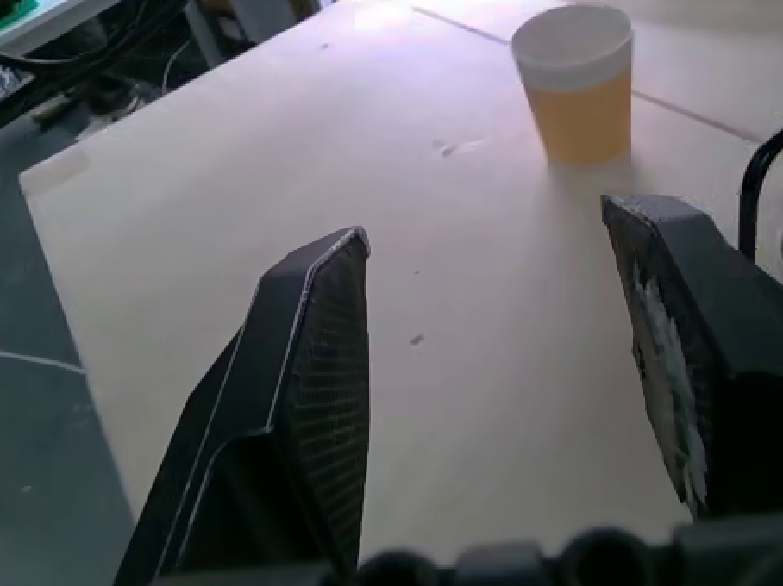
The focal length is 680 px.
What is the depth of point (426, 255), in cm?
39.5
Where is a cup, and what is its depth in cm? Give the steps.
Location: (573, 49)
Endpoints: (572, 6), (572, 164)
Apparent size = 164 − 6 = 158 px
Physical size ≈ 9.7 cm
Depth = focal length × physical size / apparent size = 680 × 9.7 / 158 = 41.7 cm
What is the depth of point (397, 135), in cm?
51.4
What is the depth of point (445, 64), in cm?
58.1
